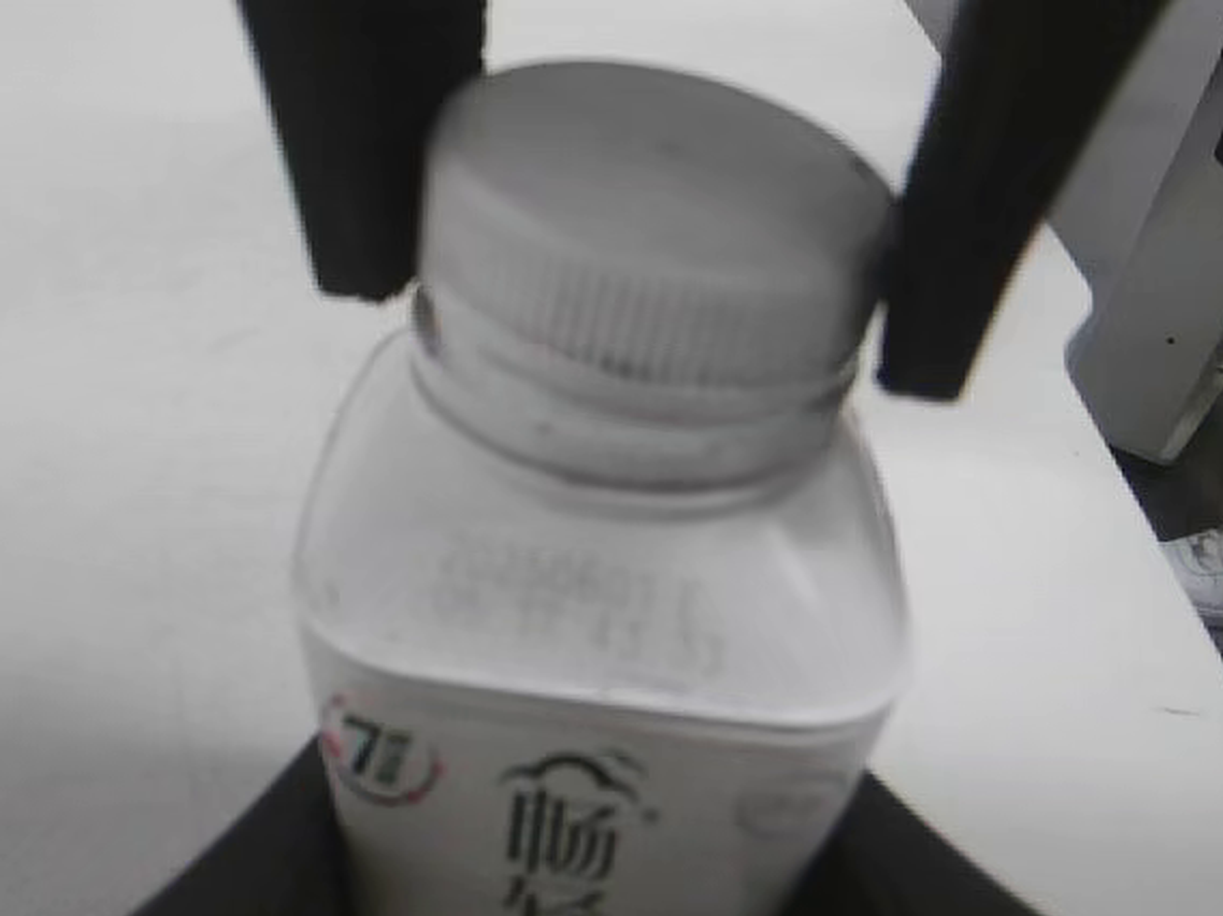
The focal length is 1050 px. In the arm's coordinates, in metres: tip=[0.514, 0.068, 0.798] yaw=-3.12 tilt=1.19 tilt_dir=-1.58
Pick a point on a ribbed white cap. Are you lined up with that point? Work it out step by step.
Ribbed white cap: pixel (656, 237)
Going straight down, the gripper lands at: (569, 793)
Gap right in the image ≈ 0.000 m
Gap up in the image ≈ 0.004 m
Image right, in the arm's axes = (cos(yaw), sin(yaw)) = (cos(-3.12), sin(-3.12)) = (-1.000, -0.022)
Image up, in the arm's axes = (-sin(yaw), cos(yaw)) = (0.022, -1.000)
Move = gap right · image right + gap up · image up = 0.000 · (-1.000, -0.022) + 0.004 · (0.022, -1.000) = (0.000, -0.004) m
Target = tip + move = (0.514, 0.068) + (0.000, -0.004) = (0.514, 0.064) m
Length of the move = √(0.000² + (-0.004)²) = 0.004 m
Lined up (within 0.02 m)? 0.004 < 0.02, so yes
